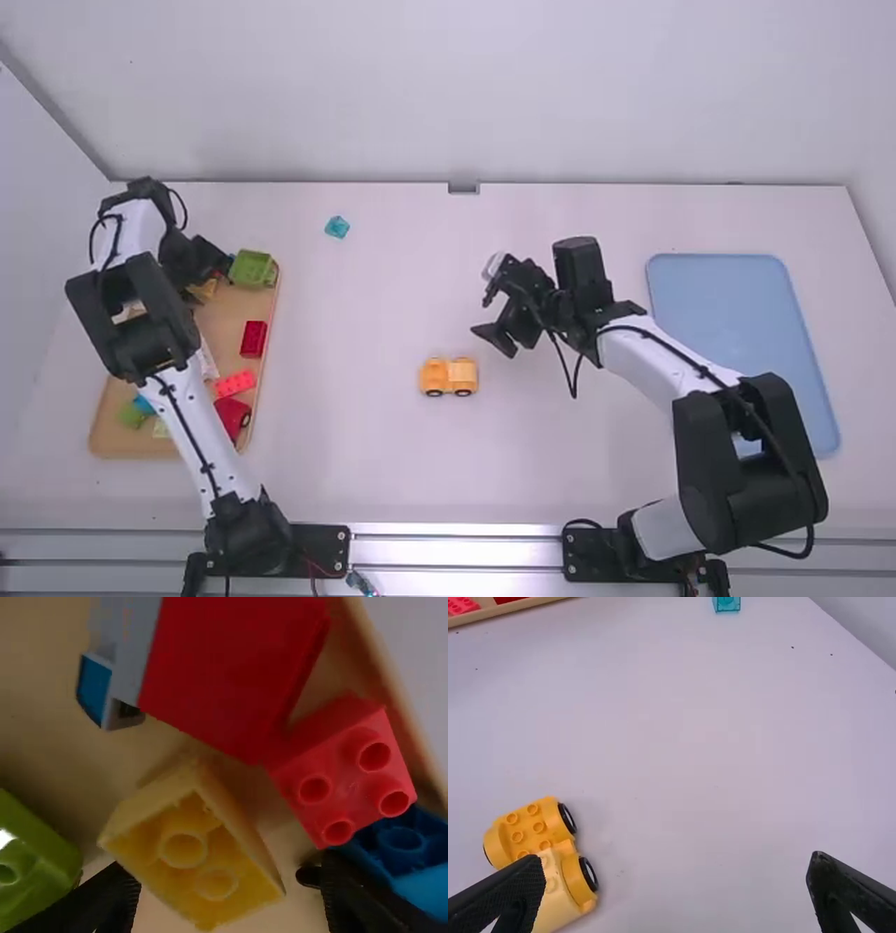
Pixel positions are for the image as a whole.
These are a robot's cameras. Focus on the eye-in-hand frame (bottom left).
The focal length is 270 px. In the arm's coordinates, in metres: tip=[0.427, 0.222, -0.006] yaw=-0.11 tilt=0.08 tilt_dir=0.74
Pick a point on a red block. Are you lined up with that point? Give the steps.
Red block: pixel (343, 772)
Where the gripper would land: (231, 866)
Error right in the image: about 0.030 m
Error up in the image: about 0.040 m
Image right, in the arm's axes = (cos(yaw), sin(yaw)) = (cos(-0.11), sin(-0.11)) = (0.994, -0.110)
Image up, in the arm's axes = (-sin(yaw), cos(yaw)) = (0.110, 0.994)
Move = error right * image right + error up * image up = 0.030 * (0.994, -0.110) + 0.040 * (0.110, 0.994) = (0.034, 0.036) m
Goal = tip + move = (0.427, 0.222) + (0.034, 0.036) = (0.461, 0.258) m
Length of the move = sqrt(0.034^2 + 0.036^2) = 0.050 m
Lined up (within 0.02 m)? 0.050 >= 0.02, so no
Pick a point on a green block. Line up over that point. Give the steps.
Green block: pixel (28, 862)
Where the gripper would land: (231, 866)
Error right in the image: about -0.062 m
Error up in the image: about 0.011 m
Image right, in the arm's axes = (cos(yaw), sin(yaw)) = (cos(-0.11), sin(-0.11)) = (0.994, -0.110)
Image up, in the arm's axes = (-sin(yaw), cos(yaw)) = (0.110, 0.994)
Move = error right * image right + error up * image up = -0.062 * (0.994, -0.110) + 0.011 * (0.110, 0.994) = (-0.060, 0.018) m
Goal = tip + move = (0.427, 0.222) + (-0.060, 0.018) = (0.367, 0.240) m
Length of the move = sqrt((-0.060)^2 + 0.018^2) = 0.063 m
Lined up before moving (within 0.02 m)? 0.063 >= 0.02, so no
